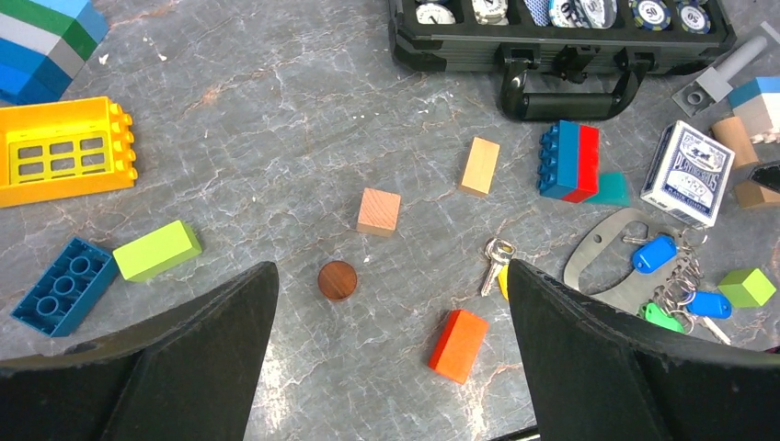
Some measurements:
Where along the depth axis is the brown cylinder at x=729, y=132, counting from the camera (mm)? Roughly is fine. -> 397 millimeters
Compute the distance along the gripper's forward axis from the finger tips to the wooden cube at x=380, y=206. (Unit: mm) Roughly is fine. -> 127 millimeters
Should the TCP slide left or right to align with the brown cylinder at x=729, y=132? -> right
